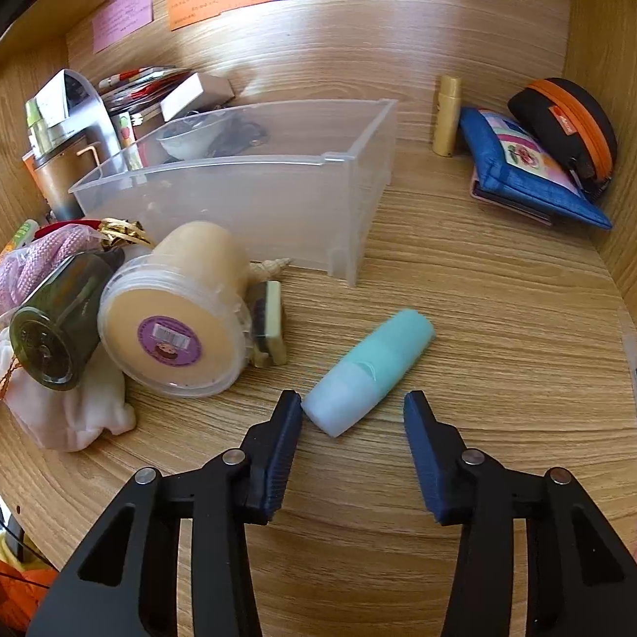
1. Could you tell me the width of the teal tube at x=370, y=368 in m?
0.023m.
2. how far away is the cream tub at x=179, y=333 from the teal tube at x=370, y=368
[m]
0.076m.
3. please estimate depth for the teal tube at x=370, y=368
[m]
0.117m.
